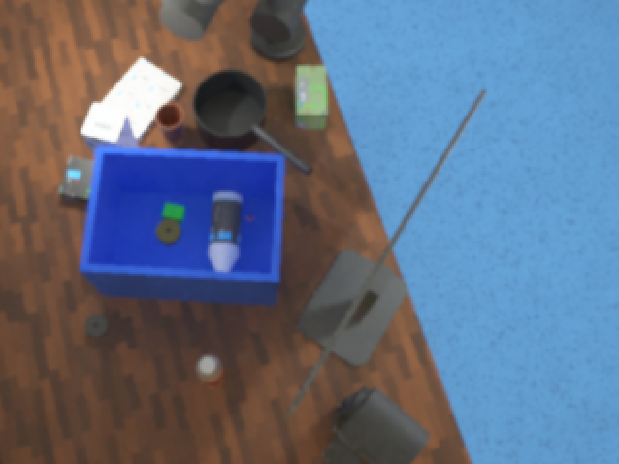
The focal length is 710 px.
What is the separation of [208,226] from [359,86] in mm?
1321

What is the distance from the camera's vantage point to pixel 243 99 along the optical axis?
1688 millimetres

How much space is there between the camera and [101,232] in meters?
1.417

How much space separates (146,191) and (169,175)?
12.0 cm

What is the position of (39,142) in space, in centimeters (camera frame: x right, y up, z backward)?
(-64.0, 21.3, -162.1)

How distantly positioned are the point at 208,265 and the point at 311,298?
238 millimetres

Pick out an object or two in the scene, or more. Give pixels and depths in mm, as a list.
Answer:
- book (142, 96): 1652 mm
- monitor (344, 290): 1556 mm
- box (78, 179): 1571 mm

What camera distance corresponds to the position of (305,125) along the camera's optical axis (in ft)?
5.453

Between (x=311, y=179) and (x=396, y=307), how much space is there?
0.349 metres

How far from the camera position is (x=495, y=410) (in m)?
2.381

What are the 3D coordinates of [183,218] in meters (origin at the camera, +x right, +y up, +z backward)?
(-0.287, 0.032, -1.582)

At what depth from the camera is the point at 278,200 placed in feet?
4.543

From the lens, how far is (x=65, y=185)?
5.133 ft

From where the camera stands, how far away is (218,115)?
167.1 centimetres

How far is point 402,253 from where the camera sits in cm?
252.2
